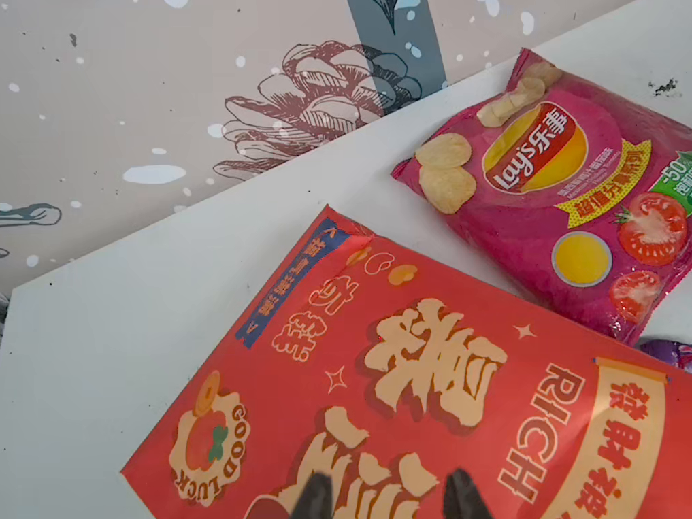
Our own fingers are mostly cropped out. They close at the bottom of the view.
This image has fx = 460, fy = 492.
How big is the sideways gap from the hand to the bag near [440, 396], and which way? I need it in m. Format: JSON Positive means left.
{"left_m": -0.030}
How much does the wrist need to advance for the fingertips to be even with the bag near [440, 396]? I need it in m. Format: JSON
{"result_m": 0.108}
